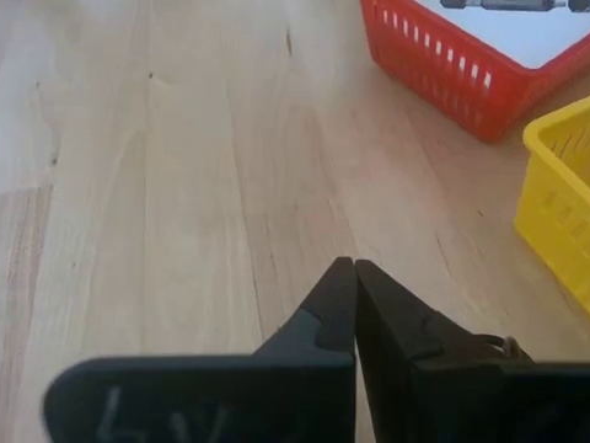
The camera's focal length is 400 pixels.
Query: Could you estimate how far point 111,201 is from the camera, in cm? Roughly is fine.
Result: I'd estimate 21 cm.
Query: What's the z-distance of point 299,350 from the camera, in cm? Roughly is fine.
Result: Its depth is about 6 cm.
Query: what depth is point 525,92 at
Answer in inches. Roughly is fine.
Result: 6 in or so.
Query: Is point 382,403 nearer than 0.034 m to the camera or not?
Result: no
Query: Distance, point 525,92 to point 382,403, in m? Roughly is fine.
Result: It comes to 0.15 m.
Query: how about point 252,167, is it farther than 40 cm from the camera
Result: no
